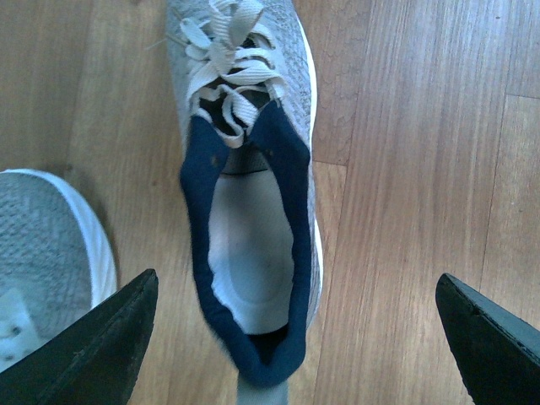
**Exercise: find the lateral displacement from the fingertips to the grey knit sneaker near x=56, y=263. Report lengths in cm.**
Left by 13.9 cm

**Along the approach vector, what's the offset from the TCP to the grey knit sneaker near x=56, y=263 (cm)?**
8.3 cm

